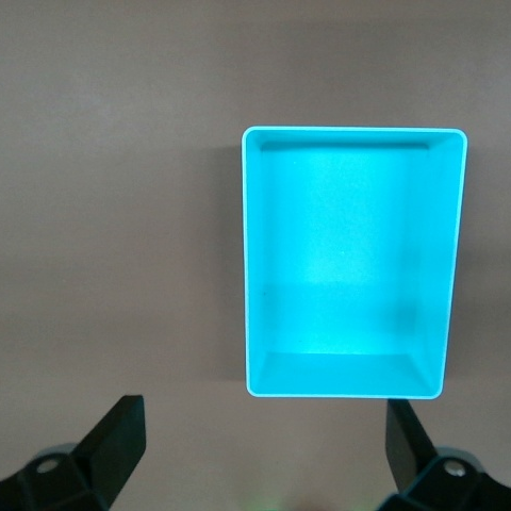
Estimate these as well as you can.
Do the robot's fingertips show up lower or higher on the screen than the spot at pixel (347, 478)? higher
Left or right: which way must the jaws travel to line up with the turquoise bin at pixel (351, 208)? right
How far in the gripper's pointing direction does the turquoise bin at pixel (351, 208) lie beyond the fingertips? 38.1 centimeters
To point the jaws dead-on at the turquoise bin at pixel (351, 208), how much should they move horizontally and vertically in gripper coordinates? 8.6 centimeters right, 8.0 centimeters up
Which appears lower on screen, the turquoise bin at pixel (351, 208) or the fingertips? the fingertips
